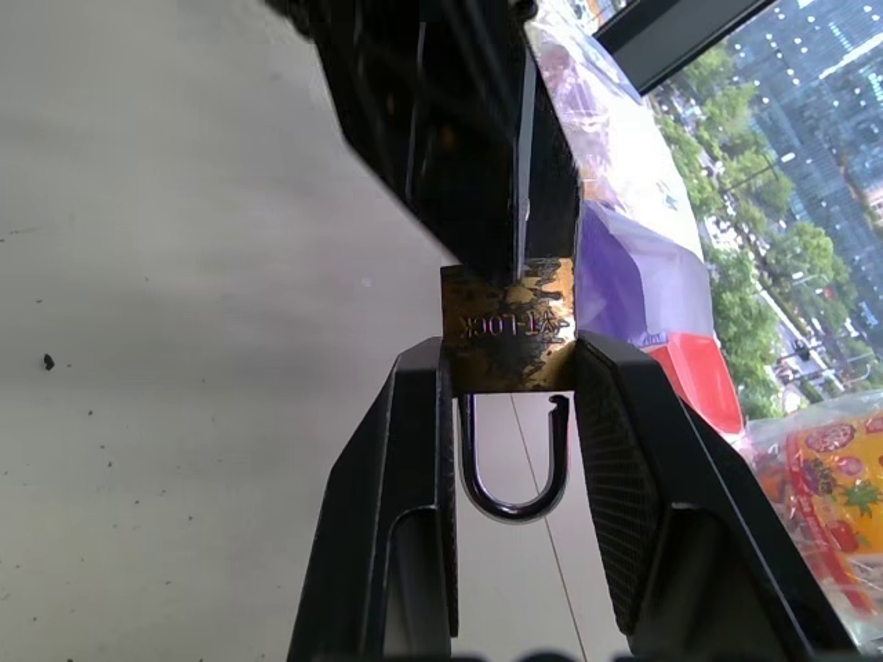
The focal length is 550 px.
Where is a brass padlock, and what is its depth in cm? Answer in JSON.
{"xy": [511, 337], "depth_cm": 9.5}
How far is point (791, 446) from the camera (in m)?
0.346
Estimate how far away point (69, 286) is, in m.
0.181
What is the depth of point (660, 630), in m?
0.067
